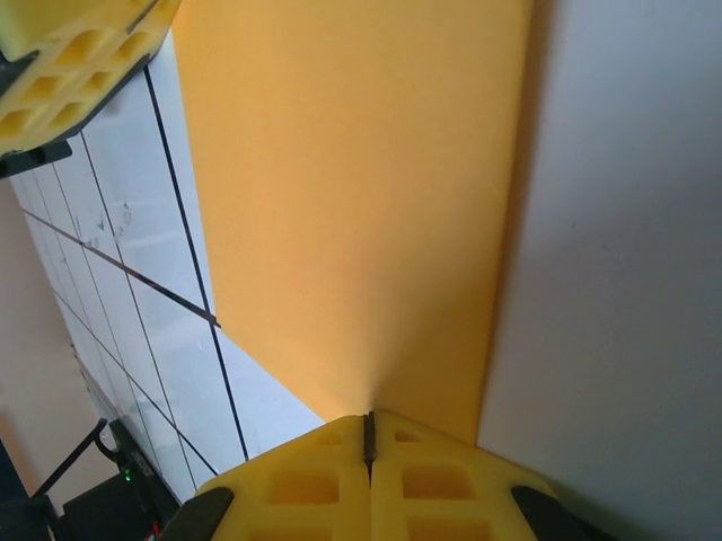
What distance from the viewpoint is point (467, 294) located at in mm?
64

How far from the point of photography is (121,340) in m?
0.299

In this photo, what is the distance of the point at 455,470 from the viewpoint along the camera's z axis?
0.070 meters

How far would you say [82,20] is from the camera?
0.074 meters

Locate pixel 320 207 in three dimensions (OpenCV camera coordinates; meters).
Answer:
(-0.007, -0.013, 0.084)

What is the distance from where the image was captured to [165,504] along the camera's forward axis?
371 millimetres

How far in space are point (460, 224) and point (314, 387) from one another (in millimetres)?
65

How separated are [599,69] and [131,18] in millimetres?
86

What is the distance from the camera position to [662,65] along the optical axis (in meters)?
0.040

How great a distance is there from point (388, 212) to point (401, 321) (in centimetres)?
1.9

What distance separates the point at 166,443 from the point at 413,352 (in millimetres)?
285

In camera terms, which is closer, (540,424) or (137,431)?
(540,424)

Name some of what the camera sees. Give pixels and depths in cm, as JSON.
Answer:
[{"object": "paper", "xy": [350, 203], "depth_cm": 7.7}]

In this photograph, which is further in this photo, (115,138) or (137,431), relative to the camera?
(137,431)

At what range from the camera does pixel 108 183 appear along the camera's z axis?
19.3cm

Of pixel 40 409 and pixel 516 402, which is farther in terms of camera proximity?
pixel 40 409

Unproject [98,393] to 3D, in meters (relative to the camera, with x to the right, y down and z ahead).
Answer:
(-0.318, 0.144, 0.536)

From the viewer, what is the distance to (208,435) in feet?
0.682
